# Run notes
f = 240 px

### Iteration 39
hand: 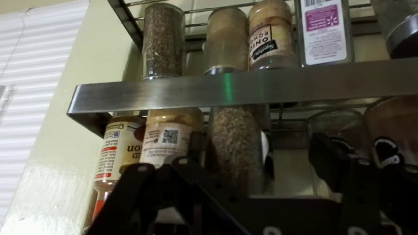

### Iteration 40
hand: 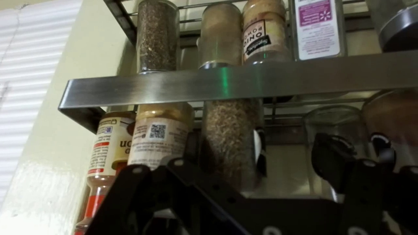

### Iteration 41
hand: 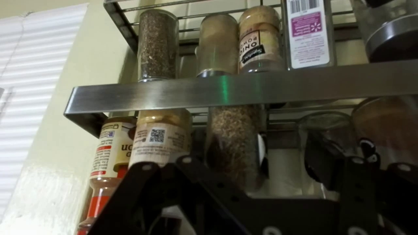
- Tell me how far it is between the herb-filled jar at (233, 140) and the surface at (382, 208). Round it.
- 3in.
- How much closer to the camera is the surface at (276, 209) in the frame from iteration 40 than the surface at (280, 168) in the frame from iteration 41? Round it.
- 5in.
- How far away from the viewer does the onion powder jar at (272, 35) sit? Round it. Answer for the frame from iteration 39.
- 8in.
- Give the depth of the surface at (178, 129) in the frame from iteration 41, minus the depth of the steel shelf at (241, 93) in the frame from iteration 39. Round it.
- 1in.
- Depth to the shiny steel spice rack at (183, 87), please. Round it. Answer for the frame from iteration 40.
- 6in.
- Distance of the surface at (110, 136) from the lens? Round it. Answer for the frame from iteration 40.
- 7in.
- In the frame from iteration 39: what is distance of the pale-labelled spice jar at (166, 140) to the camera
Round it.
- 6in.
